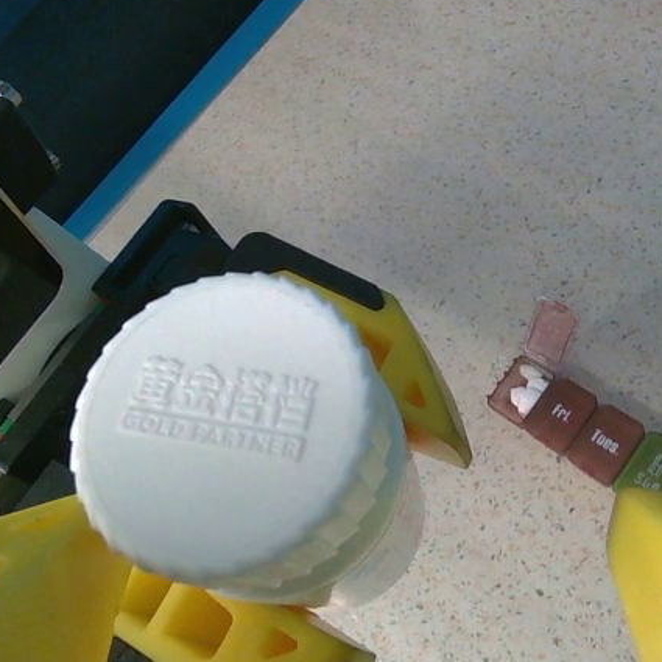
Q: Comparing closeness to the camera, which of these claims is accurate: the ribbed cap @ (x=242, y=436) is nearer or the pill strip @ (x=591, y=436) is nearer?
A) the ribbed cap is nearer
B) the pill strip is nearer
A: A) the ribbed cap is nearer
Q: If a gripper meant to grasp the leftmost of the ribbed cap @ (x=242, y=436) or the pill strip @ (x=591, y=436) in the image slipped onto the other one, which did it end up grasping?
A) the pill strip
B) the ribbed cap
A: A) the pill strip
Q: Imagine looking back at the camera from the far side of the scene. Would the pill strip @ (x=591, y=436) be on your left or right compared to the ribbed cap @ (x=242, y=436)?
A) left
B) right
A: A) left
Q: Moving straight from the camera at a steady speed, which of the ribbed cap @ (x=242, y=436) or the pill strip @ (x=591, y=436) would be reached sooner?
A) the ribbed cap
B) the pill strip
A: A) the ribbed cap
